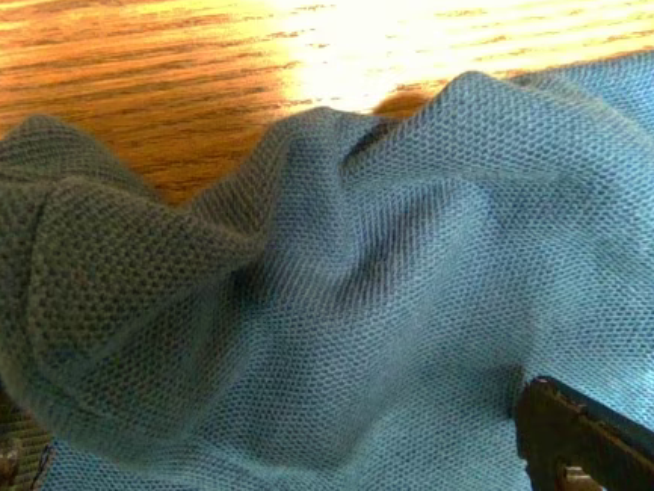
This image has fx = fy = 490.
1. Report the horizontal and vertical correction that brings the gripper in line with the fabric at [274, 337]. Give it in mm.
2 mm to the left, then 18 mm up
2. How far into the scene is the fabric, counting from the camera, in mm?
roughly 83 mm
